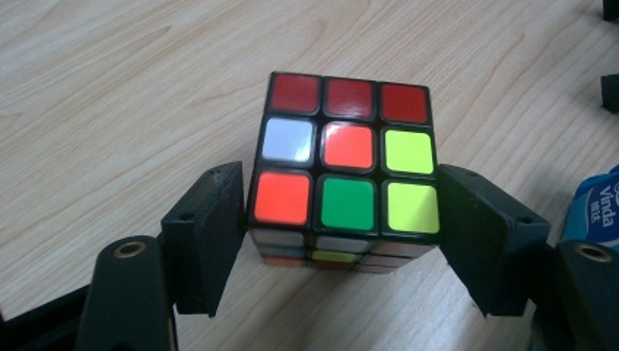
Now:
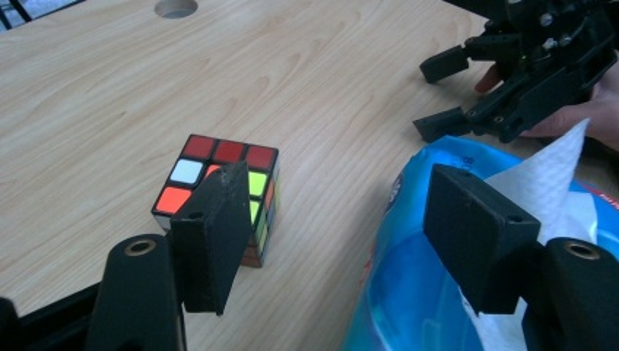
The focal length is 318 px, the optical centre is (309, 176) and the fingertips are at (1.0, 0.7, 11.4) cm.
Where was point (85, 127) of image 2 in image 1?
[115, 45]
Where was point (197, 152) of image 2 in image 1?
[295, 103]
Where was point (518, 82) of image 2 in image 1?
out of view
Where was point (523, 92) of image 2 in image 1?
out of view
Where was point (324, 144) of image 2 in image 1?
[457, 100]
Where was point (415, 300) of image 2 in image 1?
out of view
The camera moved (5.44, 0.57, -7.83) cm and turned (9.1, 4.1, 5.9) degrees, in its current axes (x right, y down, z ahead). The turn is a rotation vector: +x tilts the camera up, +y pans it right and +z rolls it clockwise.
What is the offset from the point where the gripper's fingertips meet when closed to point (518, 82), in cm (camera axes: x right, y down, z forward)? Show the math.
Same point in image 1: out of view, so can't triangulate
Depth ≈ 22.3 cm
Right of the camera = (x - centre x) * depth / focal length = (518 - 309) * 22.3 / 318 = 14.7 cm
Down from the camera = (y - centre y) * depth / focal length = (82 - 176) * 22.3 / 318 = -6.6 cm
From the fingertips = (right, down, depth) - fingertips = (14.7, -6.6, 22.3) - (1.0, 0.7, 11.4) = (13.7, -7.3, 10.9) cm
Between the fingers? no
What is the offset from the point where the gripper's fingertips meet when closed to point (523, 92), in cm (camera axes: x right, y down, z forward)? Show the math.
Same point in image 1: out of view, so can't triangulate
Depth ≈ 21.1 cm
Right of the camera = (x - centre x) * depth / focal length = (523 - 309) * 21.1 / 318 = 14.2 cm
Down from the camera = (y - centre y) * depth / focal length = (92 - 176) * 21.1 / 318 = -5.6 cm
From the fingertips = (right, down, depth) - fingertips = (14.2, -5.6, 21.1) - (1.0, 0.7, 11.4) = (13.2, -6.3, 9.7) cm
Between the fingers? no
